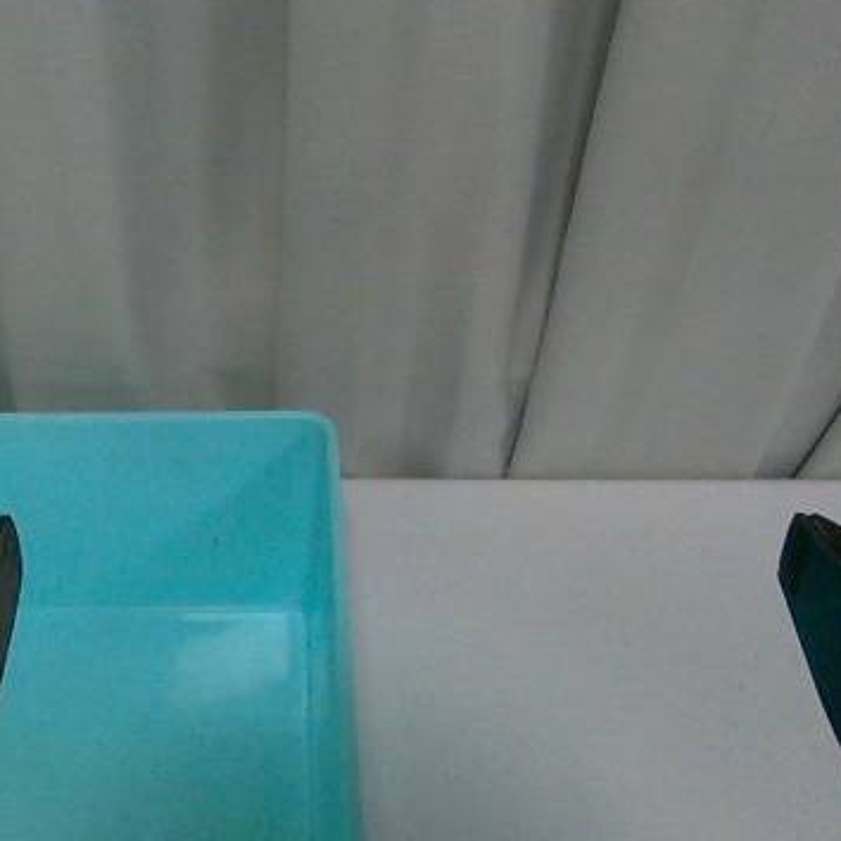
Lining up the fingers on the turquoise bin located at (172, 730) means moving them 2.3 inches to the left and 10.1 inches down.
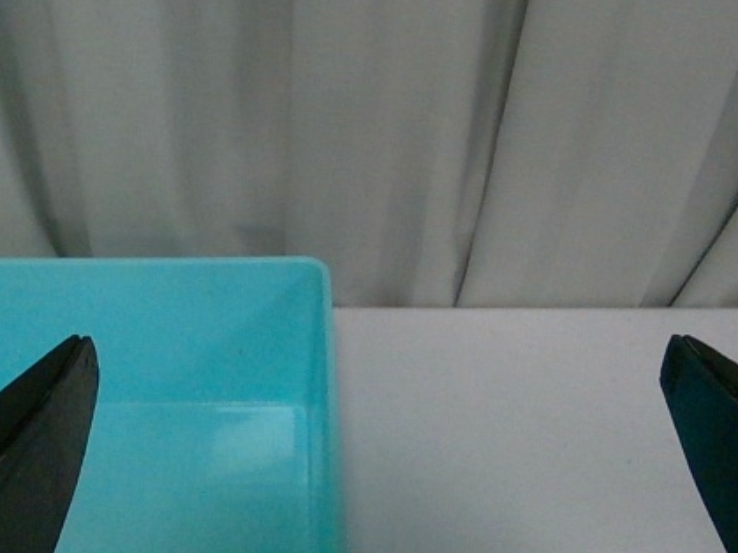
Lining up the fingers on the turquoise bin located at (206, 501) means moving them 2.4 inches to the left and 10.1 inches down.
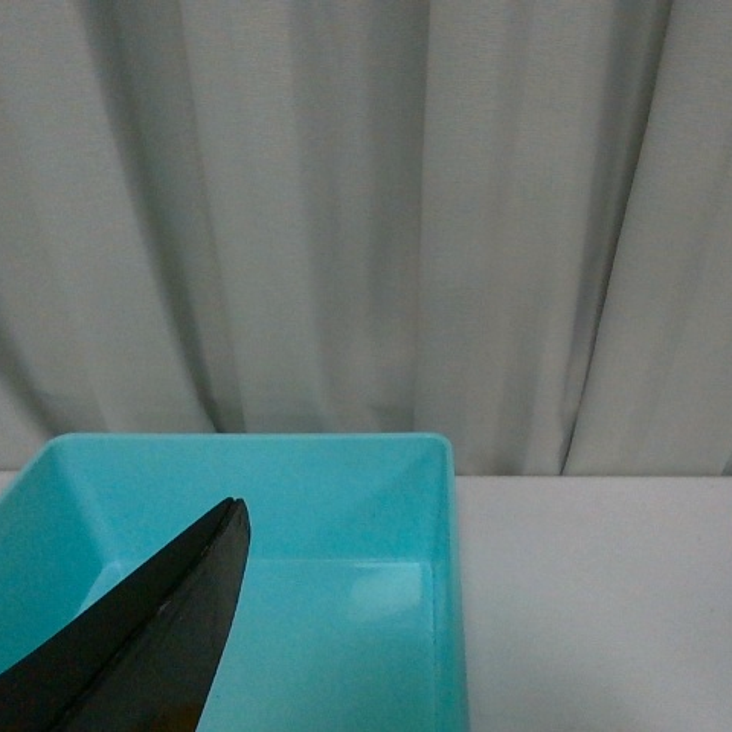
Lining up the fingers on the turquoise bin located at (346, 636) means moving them 2.3 inches to the left and 10.1 inches down.
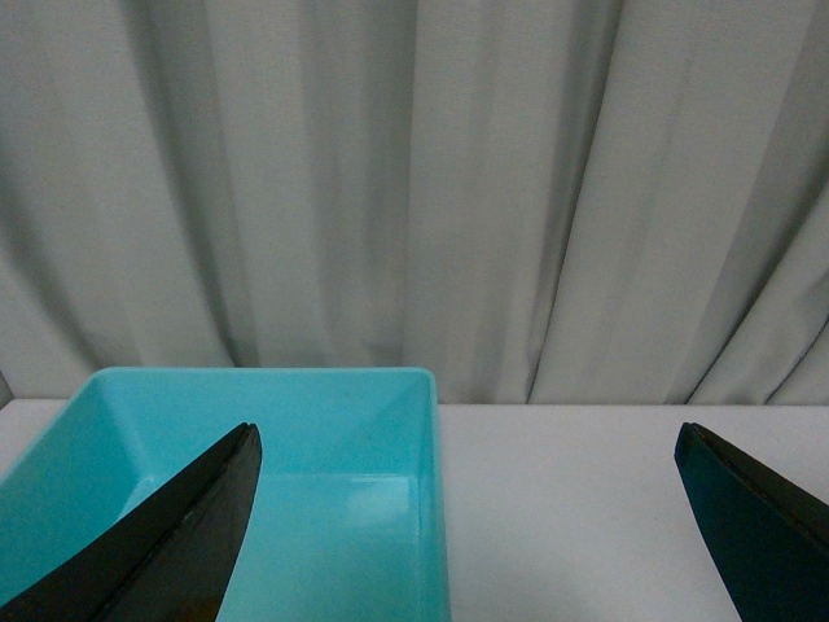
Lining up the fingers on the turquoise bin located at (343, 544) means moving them 2.3 inches to the left and 10.0 inches down.
